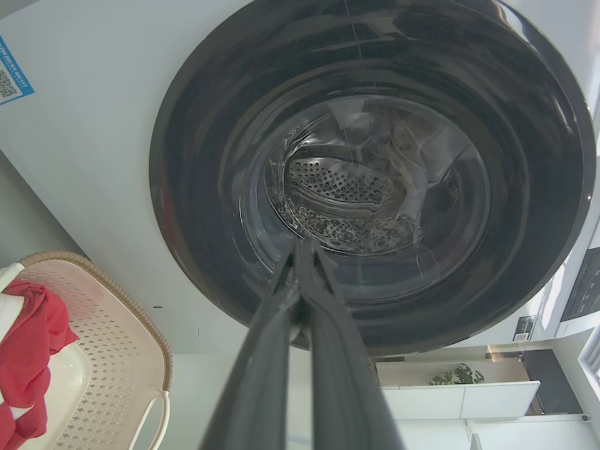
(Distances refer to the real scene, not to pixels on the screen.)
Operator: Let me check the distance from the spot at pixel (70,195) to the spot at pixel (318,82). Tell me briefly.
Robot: ~15 inches
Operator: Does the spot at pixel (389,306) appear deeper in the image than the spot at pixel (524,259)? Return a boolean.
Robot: true
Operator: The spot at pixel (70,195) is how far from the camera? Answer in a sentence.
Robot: I'd say 16 inches.
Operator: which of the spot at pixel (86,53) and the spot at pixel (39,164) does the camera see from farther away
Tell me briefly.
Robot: The spot at pixel (39,164), by depth.
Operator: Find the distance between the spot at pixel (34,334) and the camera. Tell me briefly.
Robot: 13 inches, roughly.
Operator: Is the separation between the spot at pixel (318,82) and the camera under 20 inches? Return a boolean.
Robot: true
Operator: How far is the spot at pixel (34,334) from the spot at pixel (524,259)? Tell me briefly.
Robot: Roughly 23 inches in a straight line.
